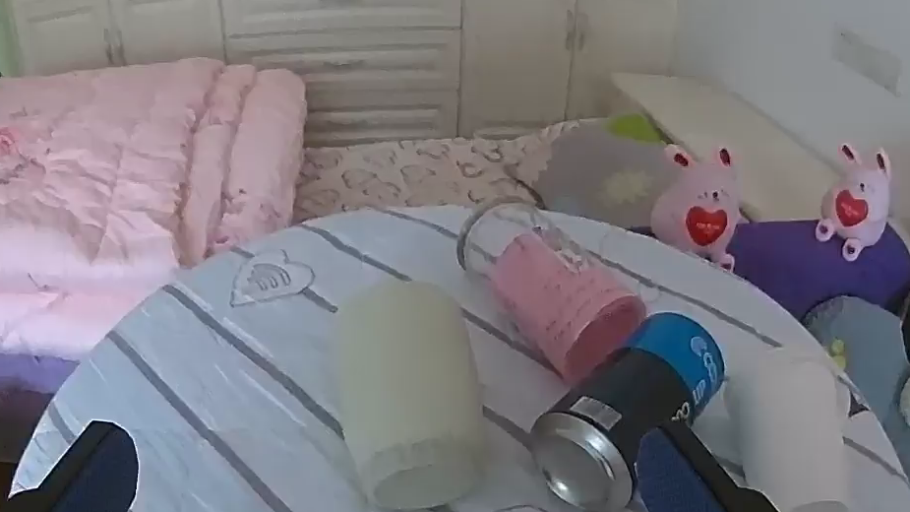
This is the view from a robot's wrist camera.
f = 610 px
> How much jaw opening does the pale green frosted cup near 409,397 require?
Looks like 72 mm.
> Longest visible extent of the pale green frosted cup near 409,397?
It's about 119 mm long.
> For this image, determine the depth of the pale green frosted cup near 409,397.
Maybe 278 mm.
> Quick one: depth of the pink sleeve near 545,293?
Around 353 mm.
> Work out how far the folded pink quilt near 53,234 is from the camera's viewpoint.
The depth is 792 mm.
